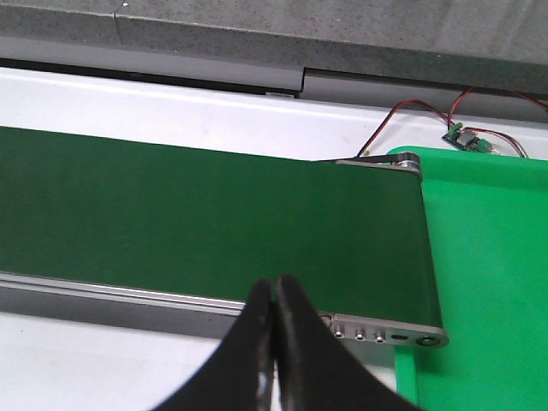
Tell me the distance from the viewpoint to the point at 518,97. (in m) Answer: 0.512 m
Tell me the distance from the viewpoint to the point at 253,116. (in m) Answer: 0.525 m
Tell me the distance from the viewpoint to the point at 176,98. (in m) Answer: 0.541 m
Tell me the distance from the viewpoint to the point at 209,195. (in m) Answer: 0.355 m
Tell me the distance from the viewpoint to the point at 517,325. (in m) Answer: 0.357 m
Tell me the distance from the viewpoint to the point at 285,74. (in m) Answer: 0.530 m
